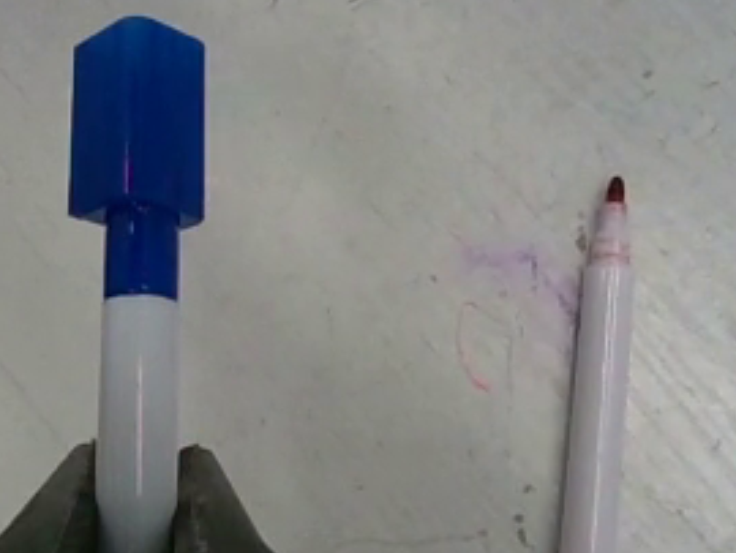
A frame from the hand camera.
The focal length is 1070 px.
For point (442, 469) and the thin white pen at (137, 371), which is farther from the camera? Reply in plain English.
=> Point (442, 469) is the more distant one.
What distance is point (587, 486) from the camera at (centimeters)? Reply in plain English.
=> Maybe 20.7 centimetres.
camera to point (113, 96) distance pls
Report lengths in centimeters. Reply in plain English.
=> The camera is 12.2 centimetres from point (113, 96).
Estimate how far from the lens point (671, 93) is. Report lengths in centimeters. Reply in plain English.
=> Around 21.8 centimetres.
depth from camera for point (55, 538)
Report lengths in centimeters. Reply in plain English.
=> Close to 10.3 centimetres.
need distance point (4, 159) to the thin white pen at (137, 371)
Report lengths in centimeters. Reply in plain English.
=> Just about 13.5 centimetres.
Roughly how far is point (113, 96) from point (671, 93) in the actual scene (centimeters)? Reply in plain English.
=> That's roughly 13.0 centimetres.
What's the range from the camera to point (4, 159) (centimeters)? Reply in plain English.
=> About 23.2 centimetres.
